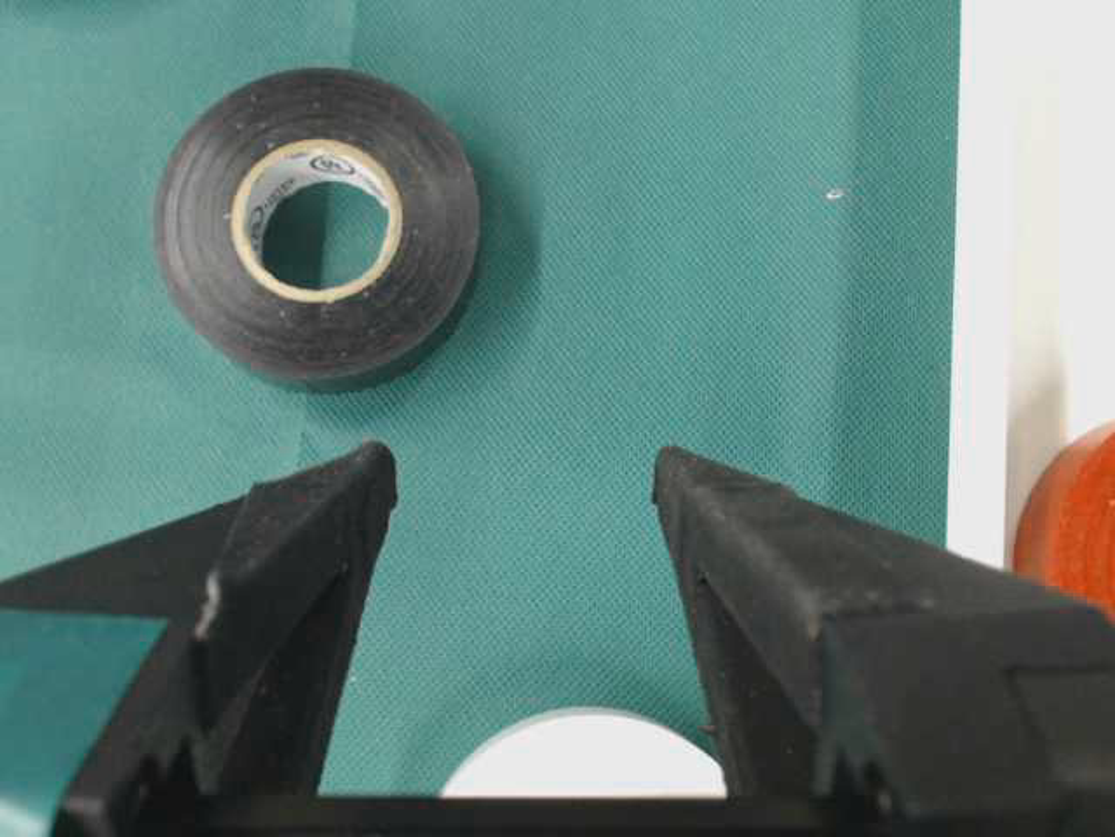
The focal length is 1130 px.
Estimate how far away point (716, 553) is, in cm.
12.8
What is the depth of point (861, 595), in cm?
9.6
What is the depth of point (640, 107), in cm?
27.0
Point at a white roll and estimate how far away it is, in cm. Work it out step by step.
Pixel: (584, 759)
Edge pixels: (471, 753), (706, 753)
Apparent size = 706 - 471 = 235 px
Real size ≈ 4.8 cm
Depth = focal length × real size / apparent size = 1130 × 4.8 / 235 = 23.1 cm
